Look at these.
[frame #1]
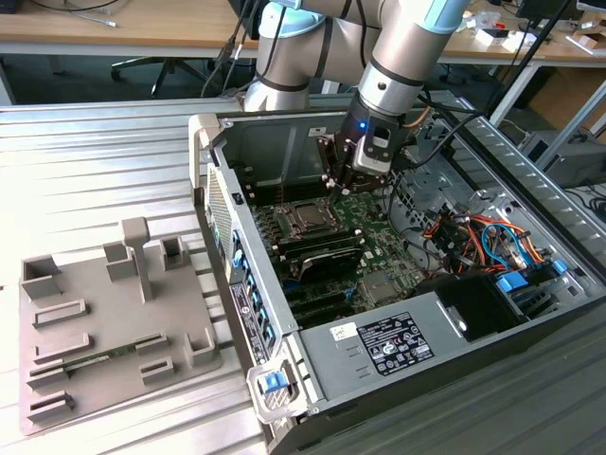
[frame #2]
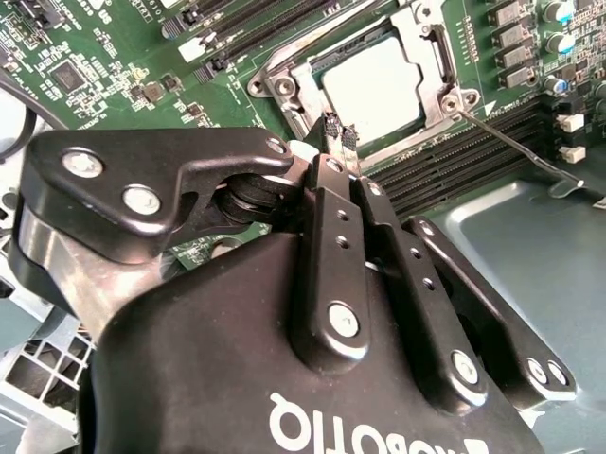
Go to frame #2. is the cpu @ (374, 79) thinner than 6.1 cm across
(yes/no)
yes

